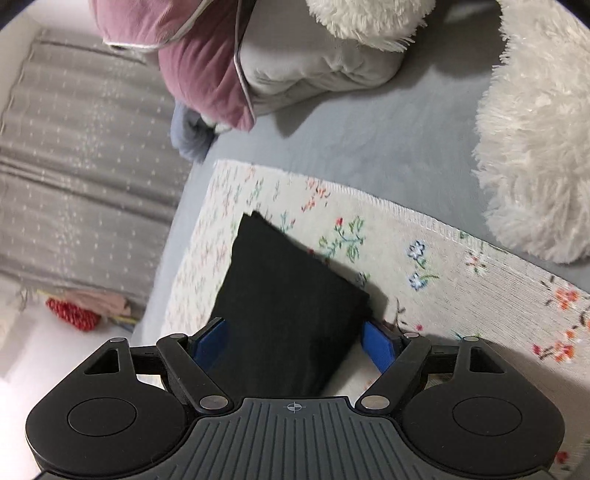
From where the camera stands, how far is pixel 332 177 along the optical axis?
201mm

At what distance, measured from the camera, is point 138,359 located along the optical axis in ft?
0.249

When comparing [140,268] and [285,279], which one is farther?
[140,268]

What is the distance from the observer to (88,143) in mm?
1634

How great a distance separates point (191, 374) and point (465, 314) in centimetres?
10.3

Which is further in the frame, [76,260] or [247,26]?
[76,260]

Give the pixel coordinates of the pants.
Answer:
[284,307]

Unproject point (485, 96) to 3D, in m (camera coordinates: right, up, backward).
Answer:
(0.097, 0.082, -0.100)

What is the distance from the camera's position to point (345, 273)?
0.163 m

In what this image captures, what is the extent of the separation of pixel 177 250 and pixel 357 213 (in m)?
0.770

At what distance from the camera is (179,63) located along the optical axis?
0.732 feet

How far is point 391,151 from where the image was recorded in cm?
15.5

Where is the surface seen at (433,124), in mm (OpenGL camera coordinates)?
(77, 73, -129)

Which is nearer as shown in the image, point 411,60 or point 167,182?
point 411,60

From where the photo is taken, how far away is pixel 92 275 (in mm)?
2014

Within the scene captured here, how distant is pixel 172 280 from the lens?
0.751 meters

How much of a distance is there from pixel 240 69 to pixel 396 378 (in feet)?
0.883

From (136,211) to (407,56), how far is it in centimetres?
240.8
